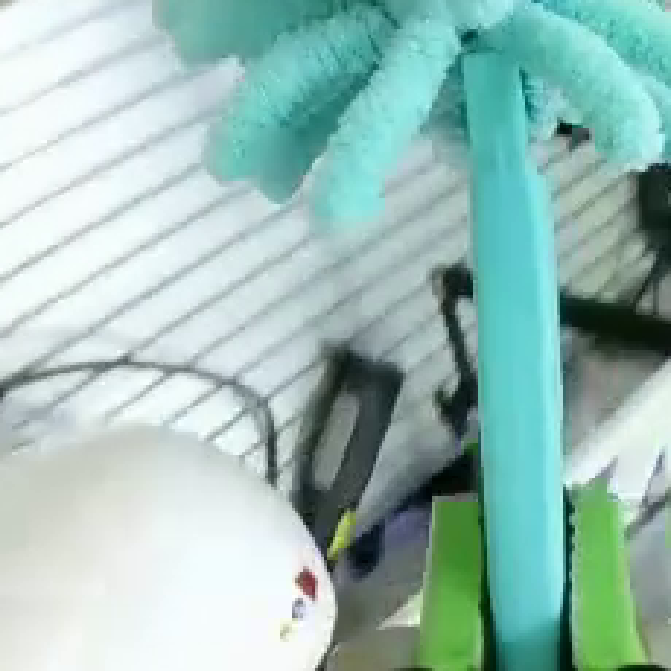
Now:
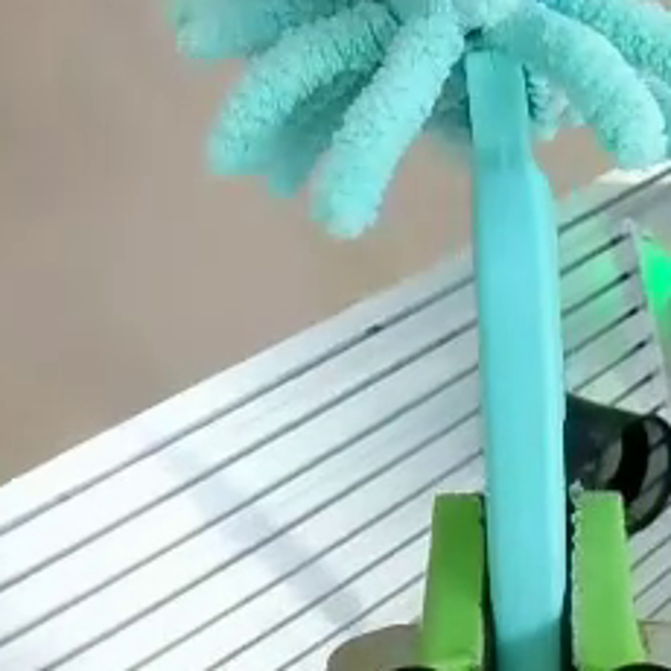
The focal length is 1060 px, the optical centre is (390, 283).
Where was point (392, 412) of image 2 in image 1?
hidden
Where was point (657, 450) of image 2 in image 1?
hidden
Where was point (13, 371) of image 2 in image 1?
out of view
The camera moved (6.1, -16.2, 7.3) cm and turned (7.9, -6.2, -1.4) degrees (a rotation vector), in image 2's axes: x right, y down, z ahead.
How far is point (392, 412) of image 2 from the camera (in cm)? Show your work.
Same point in image 1: hidden, so can't triangulate
Estimated depth ≈ 69.2 cm
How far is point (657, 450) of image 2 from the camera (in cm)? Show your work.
Same point in image 1: hidden, so can't triangulate
Estimated depth ≈ 71.7 cm
